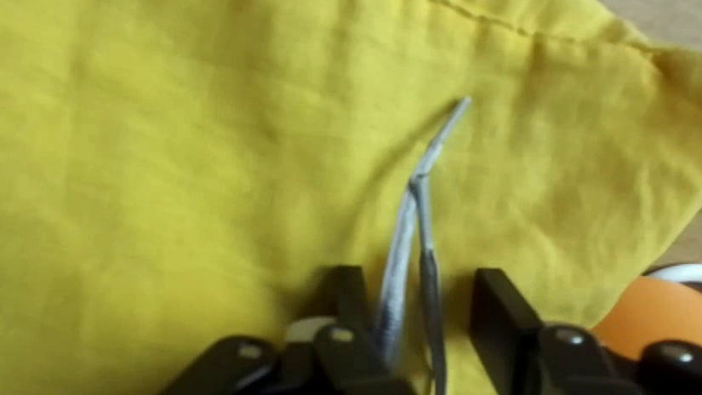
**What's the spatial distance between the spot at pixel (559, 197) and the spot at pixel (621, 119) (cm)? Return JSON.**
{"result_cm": 2.6}

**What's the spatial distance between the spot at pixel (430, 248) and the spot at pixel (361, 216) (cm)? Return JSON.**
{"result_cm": 2.0}

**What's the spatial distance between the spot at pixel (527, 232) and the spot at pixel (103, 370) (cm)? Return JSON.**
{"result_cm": 11.5}

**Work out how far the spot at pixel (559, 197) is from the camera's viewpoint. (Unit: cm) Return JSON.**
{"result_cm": 17.6}

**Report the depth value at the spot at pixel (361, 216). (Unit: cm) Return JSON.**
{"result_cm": 16.0}

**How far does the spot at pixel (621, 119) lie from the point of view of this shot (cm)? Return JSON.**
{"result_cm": 17.7}

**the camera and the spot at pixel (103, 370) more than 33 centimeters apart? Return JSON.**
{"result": false}

